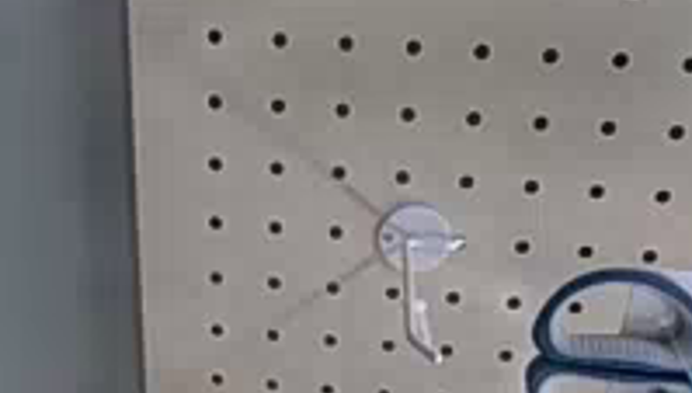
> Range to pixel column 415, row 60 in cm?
33.0 cm.
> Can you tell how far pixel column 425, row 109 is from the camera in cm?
Depth: 33.6 cm.
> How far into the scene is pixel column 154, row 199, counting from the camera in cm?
Approximately 35.9 cm.
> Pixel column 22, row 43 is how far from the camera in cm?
Around 37.4 cm.
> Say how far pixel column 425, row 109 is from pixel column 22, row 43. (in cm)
Around 20.3 cm.
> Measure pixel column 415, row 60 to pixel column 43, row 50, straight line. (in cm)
Around 18.6 cm, point to point.
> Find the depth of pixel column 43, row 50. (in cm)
It's roughly 37.4 cm from the lens.
